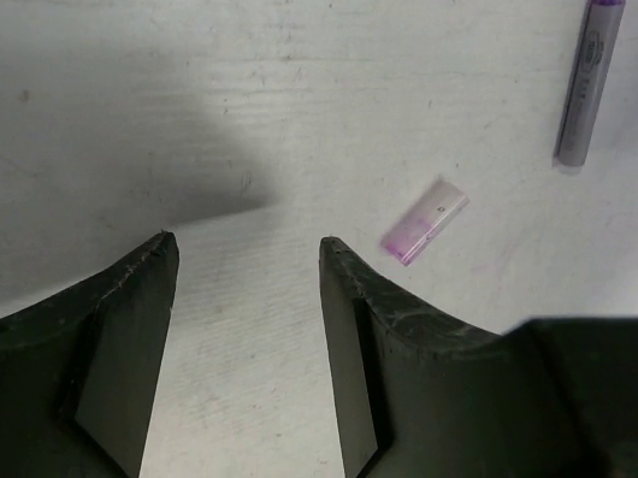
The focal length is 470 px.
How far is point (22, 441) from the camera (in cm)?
6.2
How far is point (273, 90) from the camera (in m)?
0.14
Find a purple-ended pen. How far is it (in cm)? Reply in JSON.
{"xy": [602, 25], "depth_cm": 18.5}
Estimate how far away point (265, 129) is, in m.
0.15
